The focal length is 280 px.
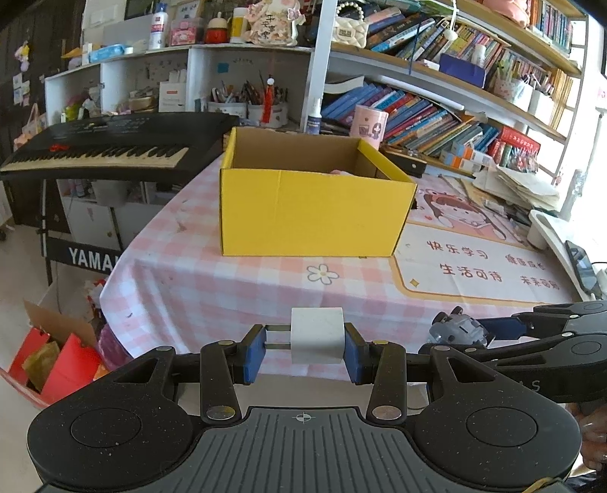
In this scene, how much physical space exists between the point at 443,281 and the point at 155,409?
1.304 feet

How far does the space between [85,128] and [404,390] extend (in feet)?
3.655

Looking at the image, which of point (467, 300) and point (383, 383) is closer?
point (383, 383)

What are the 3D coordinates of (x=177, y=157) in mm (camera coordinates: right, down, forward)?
(-297, -242, 579)

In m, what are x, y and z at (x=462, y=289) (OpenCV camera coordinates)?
(0.230, 0.041, 0.367)

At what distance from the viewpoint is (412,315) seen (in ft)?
1.106

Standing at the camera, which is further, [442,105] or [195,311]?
[442,105]

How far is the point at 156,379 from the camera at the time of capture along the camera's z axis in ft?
0.223

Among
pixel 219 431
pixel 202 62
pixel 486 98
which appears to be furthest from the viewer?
pixel 202 62

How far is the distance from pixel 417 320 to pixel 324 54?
70.1 cm

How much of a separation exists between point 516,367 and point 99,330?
921mm

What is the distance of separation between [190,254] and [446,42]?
0.934 metres

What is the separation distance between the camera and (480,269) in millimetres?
418

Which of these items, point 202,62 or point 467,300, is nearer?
point 467,300

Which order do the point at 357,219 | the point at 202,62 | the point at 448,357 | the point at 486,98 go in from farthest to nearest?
1. the point at 202,62
2. the point at 486,98
3. the point at 357,219
4. the point at 448,357

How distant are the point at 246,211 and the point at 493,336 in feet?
0.909

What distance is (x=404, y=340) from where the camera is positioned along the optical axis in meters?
0.363

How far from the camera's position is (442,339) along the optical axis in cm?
17.3

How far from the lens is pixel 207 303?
0.350 meters

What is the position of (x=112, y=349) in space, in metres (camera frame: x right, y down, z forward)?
(-0.543, 0.249, 0.636)

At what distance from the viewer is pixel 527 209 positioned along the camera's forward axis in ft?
2.140

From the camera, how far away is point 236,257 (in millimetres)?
350

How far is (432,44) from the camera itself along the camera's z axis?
618mm
